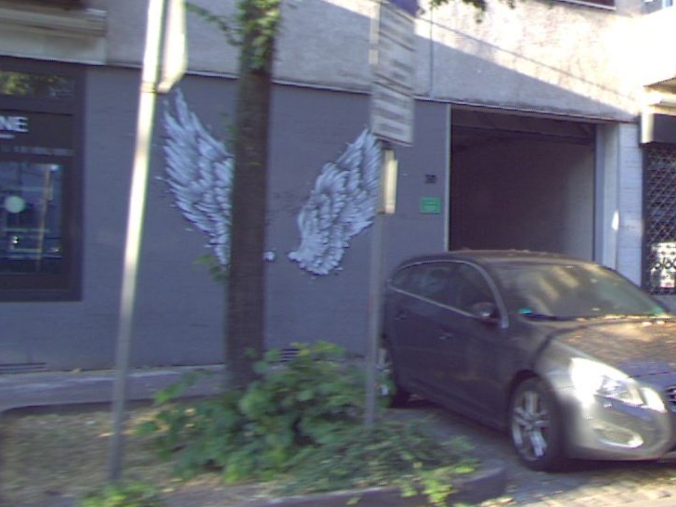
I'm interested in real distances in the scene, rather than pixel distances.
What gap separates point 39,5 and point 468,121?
226 inches

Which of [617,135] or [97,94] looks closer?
[97,94]

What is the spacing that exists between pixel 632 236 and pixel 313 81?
18.1 feet

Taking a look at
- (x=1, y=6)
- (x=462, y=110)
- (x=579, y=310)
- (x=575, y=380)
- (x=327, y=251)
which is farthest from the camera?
(x=462, y=110)

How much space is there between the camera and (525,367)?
6.51 metres

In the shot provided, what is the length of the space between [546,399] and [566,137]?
31.3 feet

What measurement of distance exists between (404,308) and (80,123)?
4.89 m

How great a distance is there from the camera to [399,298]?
27.4ft

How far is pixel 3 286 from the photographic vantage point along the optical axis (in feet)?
36.3

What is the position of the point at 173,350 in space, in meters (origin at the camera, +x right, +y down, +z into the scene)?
(-1.90, 1.12, 11.66)

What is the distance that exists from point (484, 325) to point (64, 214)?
6.11m

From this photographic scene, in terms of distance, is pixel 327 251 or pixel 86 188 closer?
pixel 86 188

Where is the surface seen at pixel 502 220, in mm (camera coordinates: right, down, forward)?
(3115, -596, 17081)

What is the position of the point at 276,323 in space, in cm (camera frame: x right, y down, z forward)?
(-72, 85, 1202)

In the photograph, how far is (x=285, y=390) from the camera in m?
6.50

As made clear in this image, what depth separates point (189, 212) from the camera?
11.7 meters

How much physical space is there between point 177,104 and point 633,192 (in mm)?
6893

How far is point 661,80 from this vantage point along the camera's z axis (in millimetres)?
13993

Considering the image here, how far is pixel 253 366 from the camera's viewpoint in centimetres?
642

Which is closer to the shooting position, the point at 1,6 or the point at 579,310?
the point at 579,310

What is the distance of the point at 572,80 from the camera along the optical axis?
1348cm

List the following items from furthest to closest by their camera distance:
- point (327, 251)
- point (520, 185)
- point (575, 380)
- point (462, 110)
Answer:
point (520, 185), point (462, 110), point (327, 251), point (575, 380)

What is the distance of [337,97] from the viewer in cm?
1223
